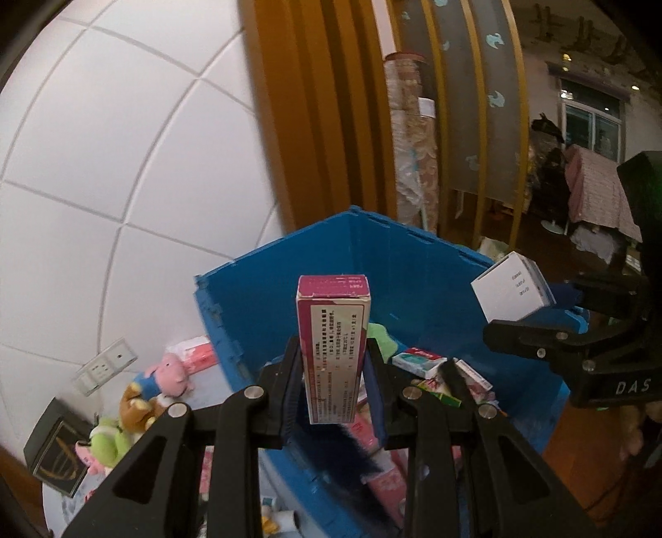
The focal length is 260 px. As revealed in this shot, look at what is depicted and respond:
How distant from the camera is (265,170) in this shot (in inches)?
27.72

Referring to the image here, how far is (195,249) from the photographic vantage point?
2.062 ft

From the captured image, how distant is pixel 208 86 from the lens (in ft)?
1.54

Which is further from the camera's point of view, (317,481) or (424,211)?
(424,211)

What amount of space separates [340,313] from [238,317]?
49.1cm

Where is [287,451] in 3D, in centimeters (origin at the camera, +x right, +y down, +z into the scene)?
(-3.9, 15.3, 18.9)

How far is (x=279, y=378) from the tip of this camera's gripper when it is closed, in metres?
0.04

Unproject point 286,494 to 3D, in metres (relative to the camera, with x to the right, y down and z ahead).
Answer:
(-0.085, 0.411, 0.354)

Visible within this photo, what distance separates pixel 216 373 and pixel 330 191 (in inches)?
24.47

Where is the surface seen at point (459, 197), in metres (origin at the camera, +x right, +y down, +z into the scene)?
(0.821, -0.532, 1.420)

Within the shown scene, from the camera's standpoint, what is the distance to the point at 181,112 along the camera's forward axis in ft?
1.49

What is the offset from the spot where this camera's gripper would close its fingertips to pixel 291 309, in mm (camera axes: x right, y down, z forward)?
(-97, 37, 489)

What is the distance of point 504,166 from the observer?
95.8cm

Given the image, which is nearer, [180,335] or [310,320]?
[310,320]

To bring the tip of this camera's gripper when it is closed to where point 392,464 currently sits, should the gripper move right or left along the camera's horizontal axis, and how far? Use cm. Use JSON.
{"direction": "right", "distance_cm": 9.2}

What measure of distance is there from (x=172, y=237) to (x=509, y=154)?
55.99 inches

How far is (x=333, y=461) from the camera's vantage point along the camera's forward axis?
33.4 centimetres

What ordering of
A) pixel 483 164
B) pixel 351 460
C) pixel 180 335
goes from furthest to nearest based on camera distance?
1. pixel 483 164
2. pixel 180 335
3. pixel 351 460

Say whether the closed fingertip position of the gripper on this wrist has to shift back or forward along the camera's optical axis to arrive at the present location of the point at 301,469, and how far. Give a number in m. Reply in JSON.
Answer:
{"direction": "forward", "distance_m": 0.040}

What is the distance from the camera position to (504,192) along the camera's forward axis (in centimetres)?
104.1

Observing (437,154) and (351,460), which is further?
(437,154)

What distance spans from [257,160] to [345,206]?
312 millimetres

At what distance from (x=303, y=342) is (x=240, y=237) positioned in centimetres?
68.8

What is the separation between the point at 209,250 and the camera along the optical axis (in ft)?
2.18

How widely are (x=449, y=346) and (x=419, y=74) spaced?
3.954 ft

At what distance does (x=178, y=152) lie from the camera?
0.50m

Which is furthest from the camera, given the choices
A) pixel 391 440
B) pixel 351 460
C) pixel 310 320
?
pixel 351 460
